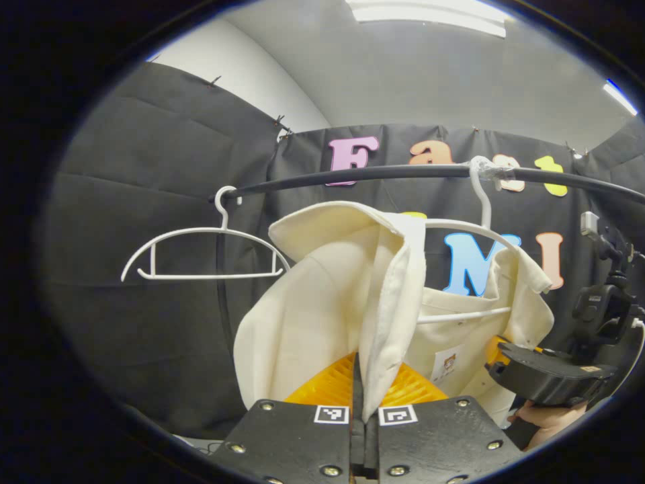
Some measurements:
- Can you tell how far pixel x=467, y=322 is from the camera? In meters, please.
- Around 0.181 m.
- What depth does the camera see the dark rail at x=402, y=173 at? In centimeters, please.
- 22.2 cm or so.
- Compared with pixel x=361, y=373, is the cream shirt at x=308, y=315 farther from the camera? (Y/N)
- Y
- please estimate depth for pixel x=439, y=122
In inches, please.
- Pixel x=439, y=122 sits about 76.9 in away.
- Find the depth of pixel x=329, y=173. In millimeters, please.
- Approximately 277 mm.
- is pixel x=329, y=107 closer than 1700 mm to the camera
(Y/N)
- N
